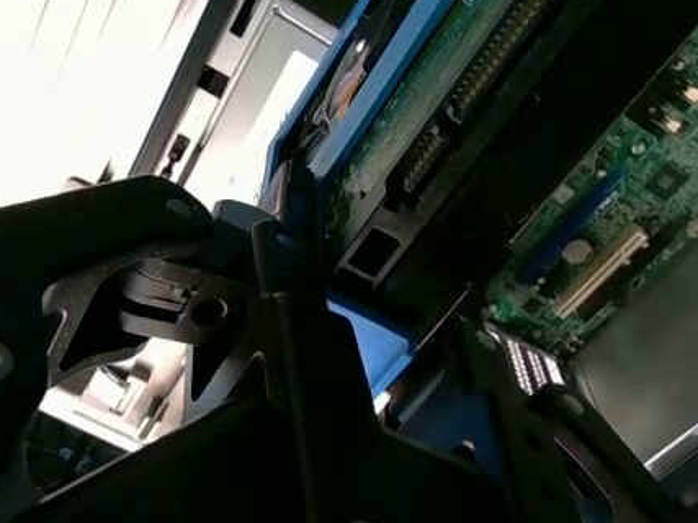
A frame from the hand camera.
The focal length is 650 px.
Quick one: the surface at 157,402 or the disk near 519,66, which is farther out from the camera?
surface at 157,402
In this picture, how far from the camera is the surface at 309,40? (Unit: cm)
28
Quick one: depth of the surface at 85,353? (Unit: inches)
4
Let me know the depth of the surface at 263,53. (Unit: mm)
279
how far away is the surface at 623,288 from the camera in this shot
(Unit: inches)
20
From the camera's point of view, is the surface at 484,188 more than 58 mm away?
yes
